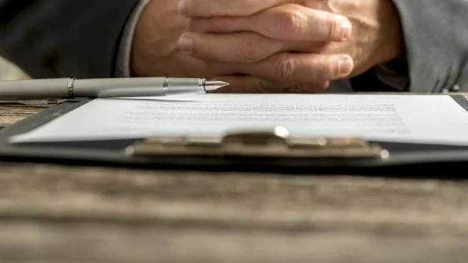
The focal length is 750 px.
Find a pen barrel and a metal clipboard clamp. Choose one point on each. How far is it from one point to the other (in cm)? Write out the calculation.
Pen barrel: pixel (137, 87), depth ~ 42.0 cm
Metal clipboard clamp: pixel (259, 145), depth ~ 30.3 cm
Gap in the image plane ~ 7.1 cm
Depth gap = 42.0 - 30.3 = 11.7 cm
Straight-line distance = sqrt(gap in the image plane**2 + depth gap**2) = sqrt(7.1**2 + 11.7**2) = 13.7 cm
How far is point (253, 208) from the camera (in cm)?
27.3
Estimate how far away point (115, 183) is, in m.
0.288
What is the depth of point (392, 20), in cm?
55.3
